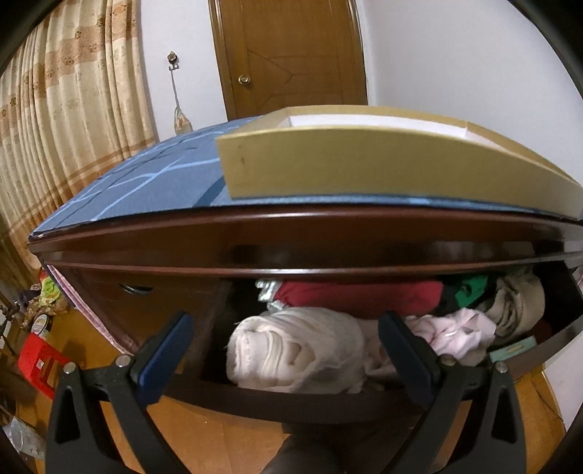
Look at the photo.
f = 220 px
### Checking: how far is point x=164, y=154 from point x=439, y=181? I need it in mm. Digits only.
321

### What's the distance to point x=405, y=104 from the camera position? I need it in mm. Digits only.
915

### Guess how far point x=296, y=257 is from the lens. I need it in mm. Digits only.
111

